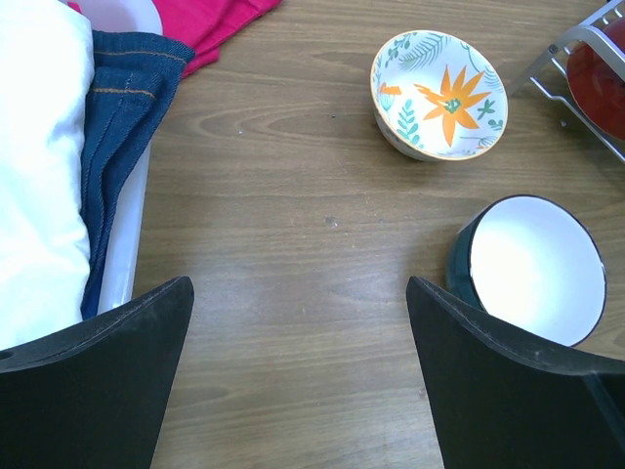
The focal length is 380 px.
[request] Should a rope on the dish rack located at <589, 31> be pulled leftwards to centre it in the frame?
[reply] Yes
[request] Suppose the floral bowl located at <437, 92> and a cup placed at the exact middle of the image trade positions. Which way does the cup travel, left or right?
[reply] Right
